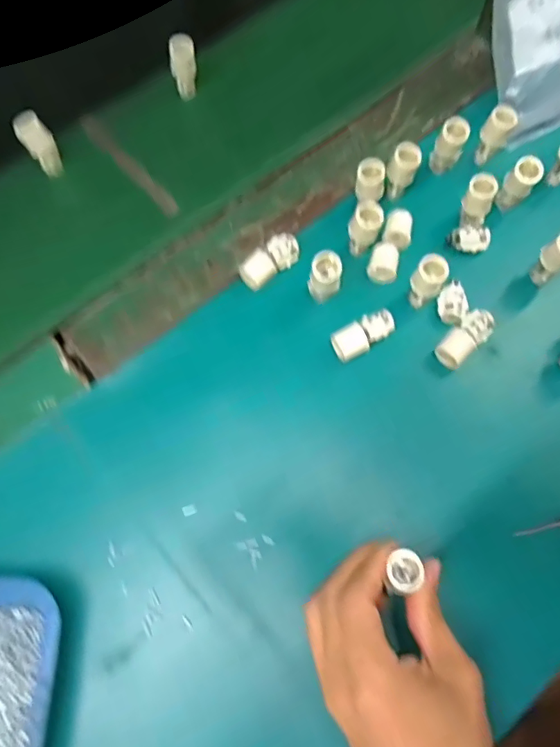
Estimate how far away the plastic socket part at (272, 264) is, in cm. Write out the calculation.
Endpoints: (241, 280), (297, 240)
Real span ≈ 4.8 cm
Span in pixels = √((297 − 241)² + (280 − 240)²) = 69 px
Focal length ≈ 510 px
Distance from the camera = focal length × real span ÷ span in pixels = 510 × 4.8 ÷ 69 = 35.5 cm
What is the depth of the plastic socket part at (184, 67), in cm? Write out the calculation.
Endpoints: (179, 33), (187, 101)
Real span ≈ 5.7 cm
Span in pixels = √((187 − 179)² + (101 − 33)²) = 68 px
Distance from the camera = focal length × real span ÷ span in pixels = 510 × 5.7 ÷ 68 = 42.8 cm
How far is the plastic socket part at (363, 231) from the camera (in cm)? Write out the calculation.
Endpoints: (377, 202), (353, 255)
Real span ≈ 4.0 cm
Span in pixels = √((377 − 353)² + (255 − 202)²) = 58 px
Distance from the camera = focal length × real span ÷ span in pixels = 510 × 4.0 ÷ 58 = 35.2 cm
